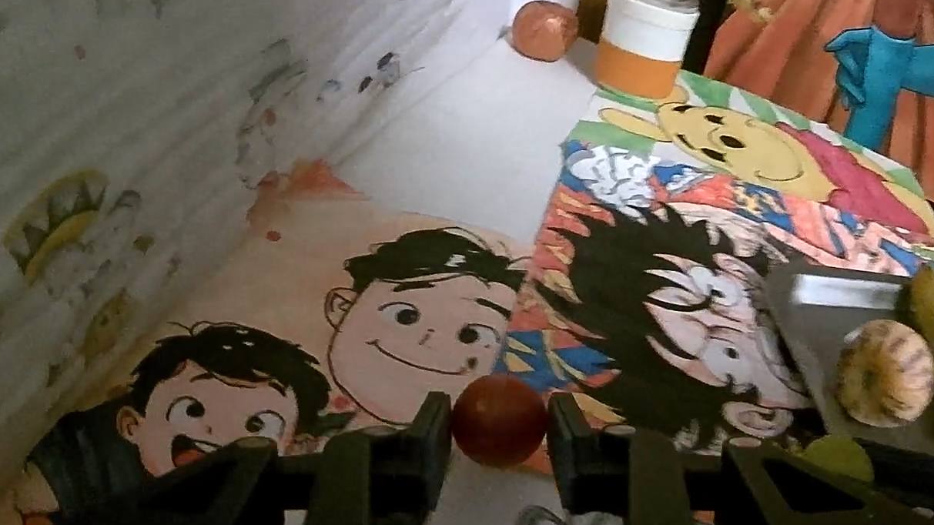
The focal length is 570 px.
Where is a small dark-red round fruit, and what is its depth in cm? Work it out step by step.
Location: (499, 420)
Edges: (460, 394), (537, 448)
Size in the image = sqrt((537 - 460)^2 + (448 - 394)^2) = 94 px
Real size ≈ 2.6 cm
Depth = focal length * real size / size in the image = 570 * 2.6 / 94 = 15.8 cm
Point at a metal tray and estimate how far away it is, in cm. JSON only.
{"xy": [815, 305], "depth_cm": 30.1}
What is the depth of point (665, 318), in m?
0.28
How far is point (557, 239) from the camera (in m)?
0.31
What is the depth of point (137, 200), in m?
0.15
